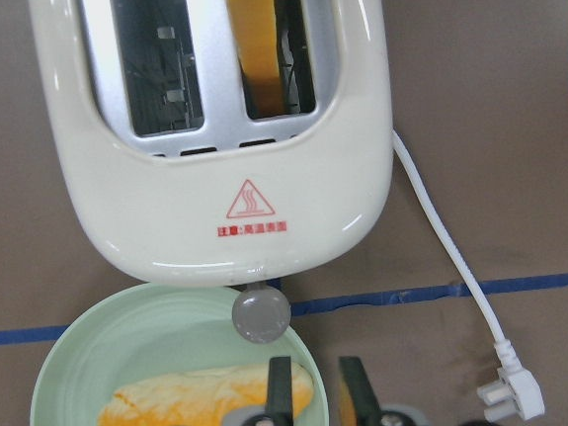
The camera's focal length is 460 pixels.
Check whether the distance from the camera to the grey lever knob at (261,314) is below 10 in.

yep

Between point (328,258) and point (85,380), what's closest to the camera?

point (328,258)

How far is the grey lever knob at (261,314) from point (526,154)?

roughly 9.7 in

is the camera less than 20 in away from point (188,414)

yep

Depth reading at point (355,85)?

roughly 6.6 in

